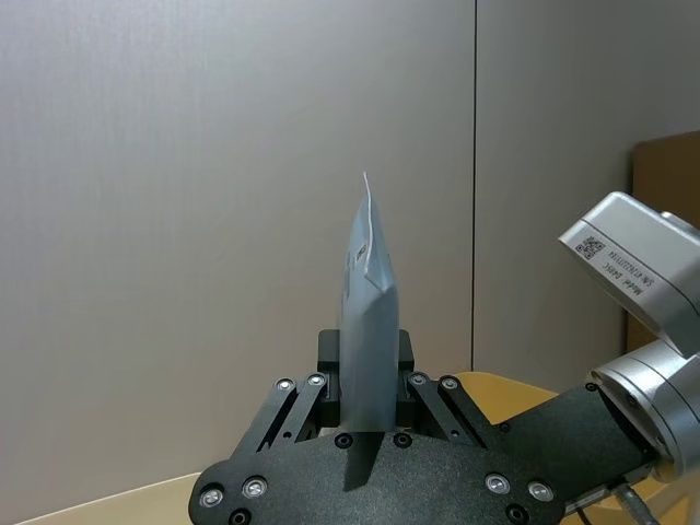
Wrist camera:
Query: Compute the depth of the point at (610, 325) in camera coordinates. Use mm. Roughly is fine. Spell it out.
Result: Eight hundred fifty-four millimetres
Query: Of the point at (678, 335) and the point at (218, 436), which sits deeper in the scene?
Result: The point at (218, 436)
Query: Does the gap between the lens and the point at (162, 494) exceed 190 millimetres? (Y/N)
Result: Y
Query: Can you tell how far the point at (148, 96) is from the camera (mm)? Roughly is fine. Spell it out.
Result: Four hundred one millimetres
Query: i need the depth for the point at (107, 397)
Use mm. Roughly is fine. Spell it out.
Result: Three hundred ninety-four millimetres
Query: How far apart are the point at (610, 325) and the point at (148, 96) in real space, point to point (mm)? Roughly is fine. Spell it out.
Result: Eight hundred eighty-nine millimetres
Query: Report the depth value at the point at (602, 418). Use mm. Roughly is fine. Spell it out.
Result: Two hundred five millimetres
